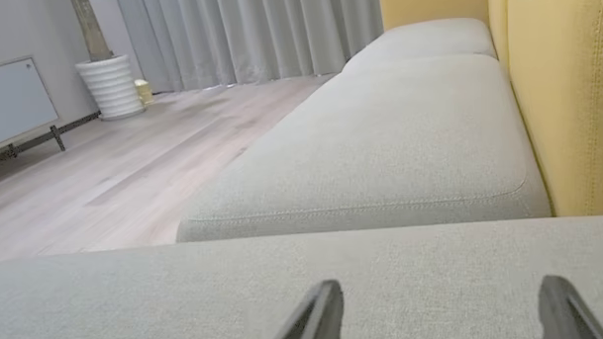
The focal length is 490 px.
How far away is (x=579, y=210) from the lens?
1.859 feet

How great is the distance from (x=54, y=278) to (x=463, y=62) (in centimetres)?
115.2

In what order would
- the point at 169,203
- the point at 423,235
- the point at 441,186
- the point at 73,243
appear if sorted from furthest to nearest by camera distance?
the point at 169,203 → the point at 73,243 → the point at 441,186 → the point at 423,235

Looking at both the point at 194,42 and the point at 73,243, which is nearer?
the point at 73,243

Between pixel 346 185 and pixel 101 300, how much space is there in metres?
0.35

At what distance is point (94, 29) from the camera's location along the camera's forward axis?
3.71m

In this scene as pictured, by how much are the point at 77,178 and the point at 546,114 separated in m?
2.27

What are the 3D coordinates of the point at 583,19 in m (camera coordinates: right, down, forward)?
(0.304, -0.171, 0.508)

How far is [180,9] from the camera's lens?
13.965 ft

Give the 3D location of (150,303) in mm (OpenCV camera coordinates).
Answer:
(-130, 119, 460)

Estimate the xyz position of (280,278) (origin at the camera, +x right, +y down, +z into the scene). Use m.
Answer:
(-0.019, 0.097, 0.447)

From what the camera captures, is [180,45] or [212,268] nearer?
[212,268]

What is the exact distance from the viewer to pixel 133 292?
495 millimetres

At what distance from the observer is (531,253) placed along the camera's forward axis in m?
0.39

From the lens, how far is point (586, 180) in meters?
0.55

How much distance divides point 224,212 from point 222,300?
0.34 m

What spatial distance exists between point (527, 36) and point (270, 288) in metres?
0.78

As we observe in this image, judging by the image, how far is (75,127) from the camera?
3.75 m

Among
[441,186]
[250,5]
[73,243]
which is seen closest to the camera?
[441,186]

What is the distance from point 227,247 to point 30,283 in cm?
21.1

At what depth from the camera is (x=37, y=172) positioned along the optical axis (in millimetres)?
2782

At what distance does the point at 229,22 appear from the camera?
417.6 centimetres

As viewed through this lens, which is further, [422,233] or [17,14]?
[17,14]
